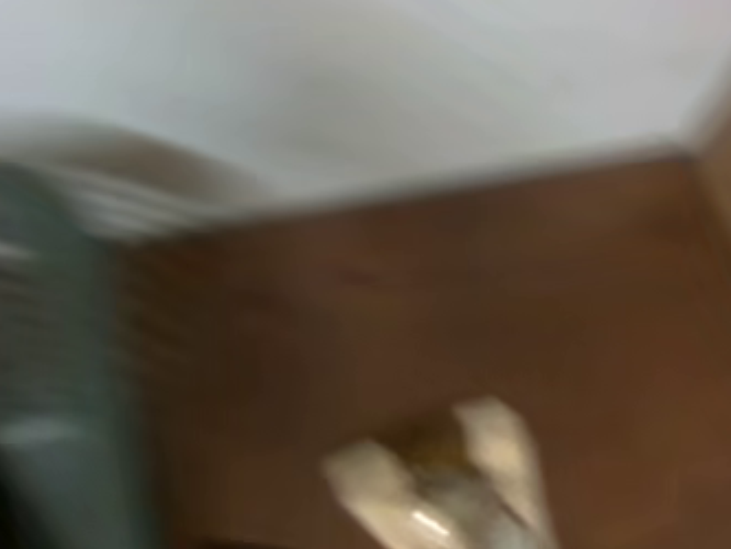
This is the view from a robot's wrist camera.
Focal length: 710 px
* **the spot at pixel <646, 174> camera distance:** 0.714 m
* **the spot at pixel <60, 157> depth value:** 0.528 m
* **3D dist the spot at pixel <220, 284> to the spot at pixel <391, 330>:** 0.152 m
